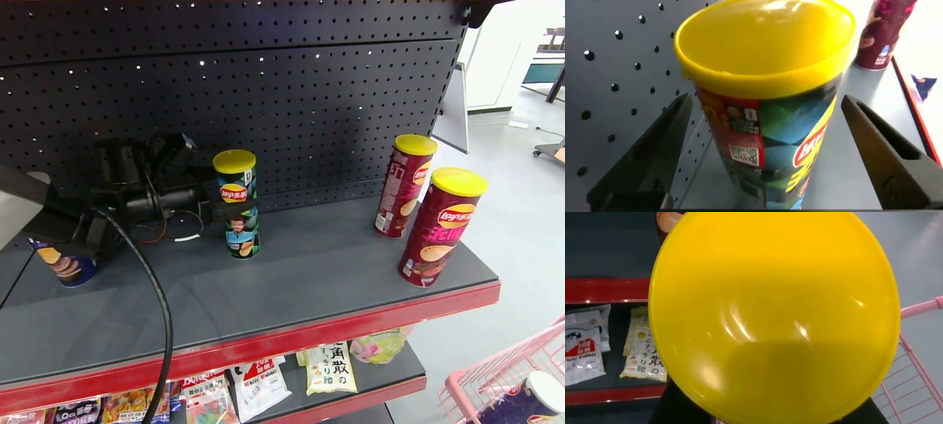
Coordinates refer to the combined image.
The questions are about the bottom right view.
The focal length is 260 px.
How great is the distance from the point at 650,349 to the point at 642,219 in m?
0.385

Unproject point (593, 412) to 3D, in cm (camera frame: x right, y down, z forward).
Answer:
(-65.1, 38.4, 99.2)

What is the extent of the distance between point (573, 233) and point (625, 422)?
0.803 m

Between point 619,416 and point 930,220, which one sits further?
point 930,220

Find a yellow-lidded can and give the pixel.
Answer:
(774, 299)

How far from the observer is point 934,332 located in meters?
1.706

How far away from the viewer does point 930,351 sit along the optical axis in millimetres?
1617

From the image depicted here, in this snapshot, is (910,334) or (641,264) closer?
(641,264)

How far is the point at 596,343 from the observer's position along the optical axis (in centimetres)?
72.3

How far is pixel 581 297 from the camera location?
15.81 inches

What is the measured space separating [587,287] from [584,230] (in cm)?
14.8

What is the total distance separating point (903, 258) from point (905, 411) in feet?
4.559

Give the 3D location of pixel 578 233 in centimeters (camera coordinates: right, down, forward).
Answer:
(-32.6, -15.7, 46.5)

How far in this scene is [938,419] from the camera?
53.04 inches

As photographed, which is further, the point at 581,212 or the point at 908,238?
the point at 908,238

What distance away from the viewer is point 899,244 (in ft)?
7.700

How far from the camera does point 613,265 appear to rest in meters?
0.422

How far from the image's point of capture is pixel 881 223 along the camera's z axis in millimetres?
2527
